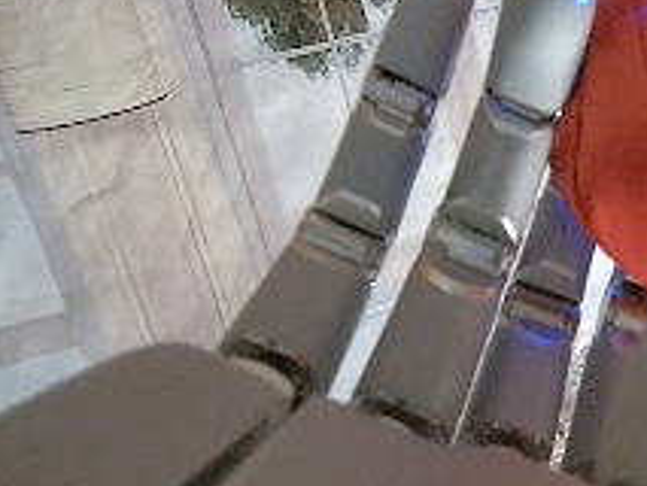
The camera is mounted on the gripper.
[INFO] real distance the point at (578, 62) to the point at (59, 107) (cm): 59
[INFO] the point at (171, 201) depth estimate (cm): 65
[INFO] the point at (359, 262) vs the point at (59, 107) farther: point at (59, 107)
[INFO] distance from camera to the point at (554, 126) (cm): 11
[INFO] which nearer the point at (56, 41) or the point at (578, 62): point at (578, 62)
